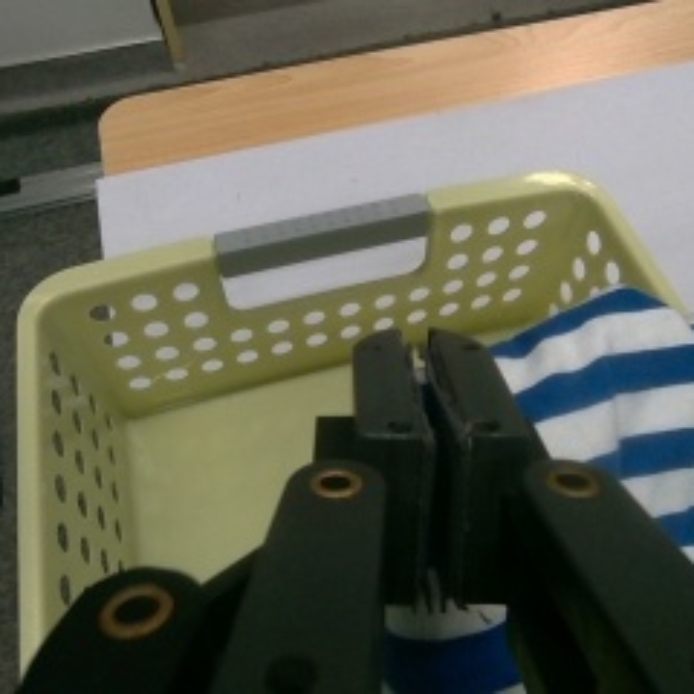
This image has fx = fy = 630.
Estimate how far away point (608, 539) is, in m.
0.063
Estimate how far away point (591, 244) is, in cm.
24.0
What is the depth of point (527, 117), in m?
0.375
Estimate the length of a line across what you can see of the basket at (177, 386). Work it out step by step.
Real span ≈ 21.7 cm
Opposite edges: (19, 480), (605, 196)
Span in the image = √((605 - 19)² + (480 - 196)²) = 651 px
